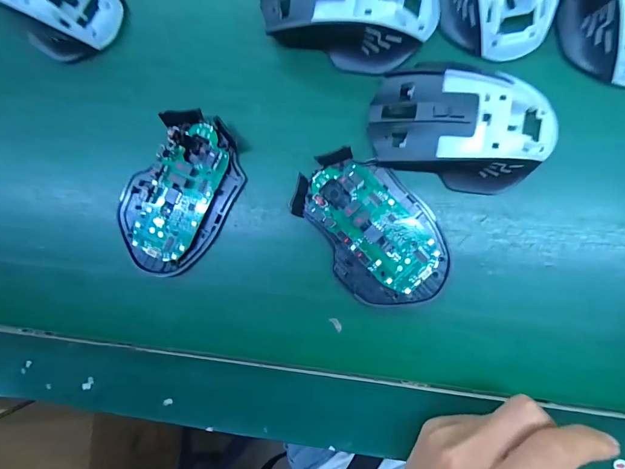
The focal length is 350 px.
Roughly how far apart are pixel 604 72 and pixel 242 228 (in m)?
0.258

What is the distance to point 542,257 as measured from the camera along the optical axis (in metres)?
0.228

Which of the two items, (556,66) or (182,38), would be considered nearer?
(556,66)

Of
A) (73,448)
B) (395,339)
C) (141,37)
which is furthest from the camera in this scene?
(73,448)

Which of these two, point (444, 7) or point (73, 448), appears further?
point (73, 448)

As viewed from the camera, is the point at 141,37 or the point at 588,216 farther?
the point at 141,37

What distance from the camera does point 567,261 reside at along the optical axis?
0.227 metres

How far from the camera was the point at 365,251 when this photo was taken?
0.234 m

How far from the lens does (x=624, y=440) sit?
0.221m

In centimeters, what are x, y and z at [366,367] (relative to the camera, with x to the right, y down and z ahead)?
(3.8, 9.3, 24.7)

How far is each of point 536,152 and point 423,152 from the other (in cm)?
7.3

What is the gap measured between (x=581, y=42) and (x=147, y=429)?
1.953 ft

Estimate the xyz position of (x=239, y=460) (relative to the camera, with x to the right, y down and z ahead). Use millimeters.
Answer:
(-153, 476, 756)

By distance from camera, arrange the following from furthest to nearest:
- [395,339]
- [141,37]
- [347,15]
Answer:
1. [141,37]
2. [395,339]
3. [347,15]

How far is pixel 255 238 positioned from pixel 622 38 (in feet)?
0.853

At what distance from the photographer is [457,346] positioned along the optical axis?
0.790 ft

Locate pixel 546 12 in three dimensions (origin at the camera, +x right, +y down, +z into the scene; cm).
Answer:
(14.6, -13.8, 21.5)

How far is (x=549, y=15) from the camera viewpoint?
0.216 metres

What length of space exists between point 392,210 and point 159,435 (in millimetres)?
473

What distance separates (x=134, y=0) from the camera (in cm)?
29.7

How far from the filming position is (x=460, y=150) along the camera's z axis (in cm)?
20.5

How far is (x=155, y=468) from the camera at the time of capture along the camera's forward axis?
496mm

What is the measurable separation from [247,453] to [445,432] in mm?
703
